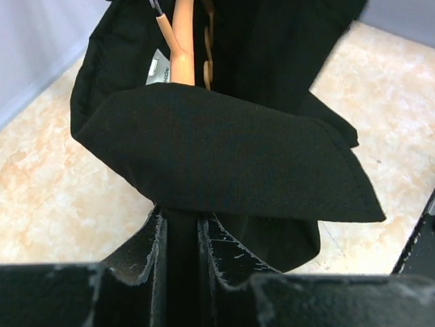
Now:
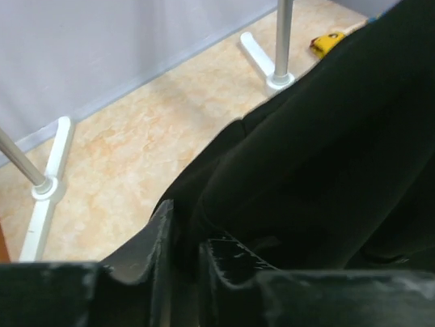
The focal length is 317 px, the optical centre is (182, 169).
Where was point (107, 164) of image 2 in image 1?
[29, 192]
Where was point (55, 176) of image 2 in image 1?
out of view
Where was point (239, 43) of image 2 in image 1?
hidden
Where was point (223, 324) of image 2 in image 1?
on the gripper
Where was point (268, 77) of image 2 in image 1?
hidden
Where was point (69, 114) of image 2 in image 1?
out of view
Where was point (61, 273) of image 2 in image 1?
on the gripper
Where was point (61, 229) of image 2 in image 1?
out of view
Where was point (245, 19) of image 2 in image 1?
out of view
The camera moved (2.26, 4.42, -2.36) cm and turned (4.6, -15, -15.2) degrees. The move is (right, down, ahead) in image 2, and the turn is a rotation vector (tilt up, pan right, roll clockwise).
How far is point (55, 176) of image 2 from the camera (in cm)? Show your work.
Same point in image 1: out of view, so can't triangulate
Estimated depth ≈ 62.4 cm
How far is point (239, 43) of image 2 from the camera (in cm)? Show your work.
Same point in image 1: hidden, so can't triangulate
Estimated depth ≈ 76.5 cm
